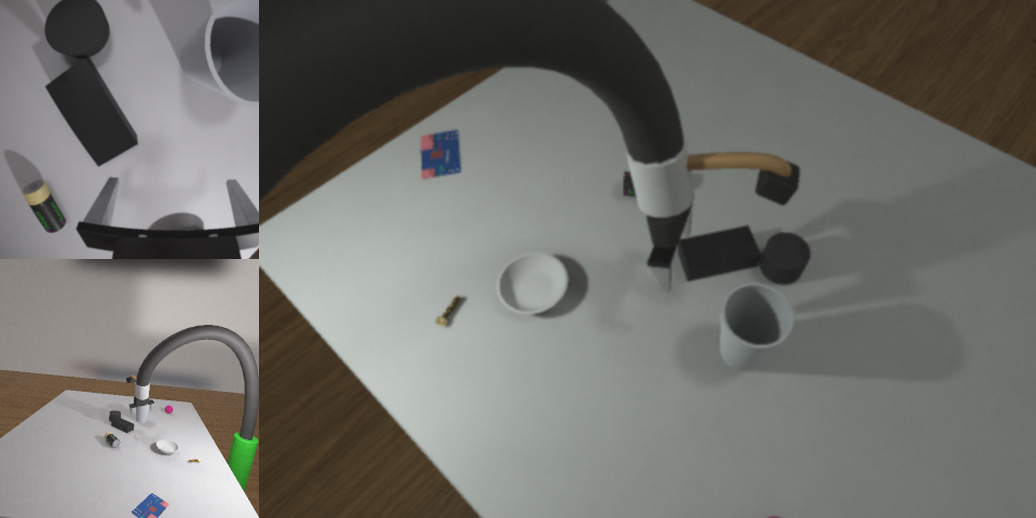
> Out of pixel 24,150 and the block @ 92,112, which is closer in? Reply in plain English.
Looks like the block @ 92,112.
> Out of the battery @ 43,206 and the cylinder @ 77,27, which is closer in? Reply in plain English.
Looks like the cylinder.
> Out of pixel 66,47 and pixel 211,135, which is closer in? Reply in plain English.
Looks like pixel 66,47.
> Out of pixel 162,100 and pixel 10,207, which is closer in? Reply in plain English.
Looks like pixel 162,100.
> What's the camera depth reading for pixel 198,92? Reply in plain English.
Estimated at 185 mm.
> How far off is pixel 131,54 from whoever took this picture? Reply in plain English.
175 mm or so.
> Distance between the cylinder @ 77,27 and the battery @ 43,206 please
Reply in plain English.
Estimated: 189 mm.
